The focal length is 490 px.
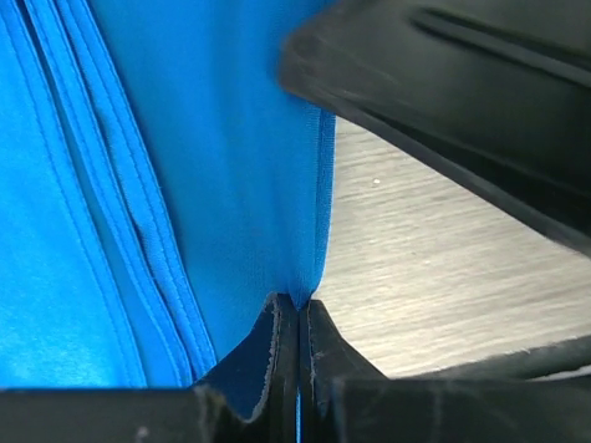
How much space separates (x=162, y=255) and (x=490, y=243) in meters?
0.13

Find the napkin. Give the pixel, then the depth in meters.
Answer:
(95, 135), 0.155 meters

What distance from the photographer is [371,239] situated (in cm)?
19.7

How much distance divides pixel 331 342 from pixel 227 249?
0.08 metres

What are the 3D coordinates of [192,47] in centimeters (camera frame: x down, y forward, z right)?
(-5.1, 14.7, -3.0)

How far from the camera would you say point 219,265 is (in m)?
0.17

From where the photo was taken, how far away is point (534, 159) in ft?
0.28

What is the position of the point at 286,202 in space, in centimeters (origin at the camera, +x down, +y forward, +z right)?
(-0.6, 15.8, -0.3)

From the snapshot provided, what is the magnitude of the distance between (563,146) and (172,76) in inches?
4.40

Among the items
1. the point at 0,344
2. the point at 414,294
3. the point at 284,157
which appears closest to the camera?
the point at 284,157

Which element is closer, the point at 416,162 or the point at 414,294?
the point at 416,162

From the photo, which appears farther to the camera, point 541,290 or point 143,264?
point 541,290

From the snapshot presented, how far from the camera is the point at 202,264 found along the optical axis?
0.573 feet

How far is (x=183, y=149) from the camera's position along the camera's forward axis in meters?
0.16

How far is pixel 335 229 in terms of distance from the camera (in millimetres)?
193

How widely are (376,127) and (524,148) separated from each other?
3.1 centimetres

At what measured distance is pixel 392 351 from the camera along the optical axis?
0.23 m

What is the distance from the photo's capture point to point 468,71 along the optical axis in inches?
3.53
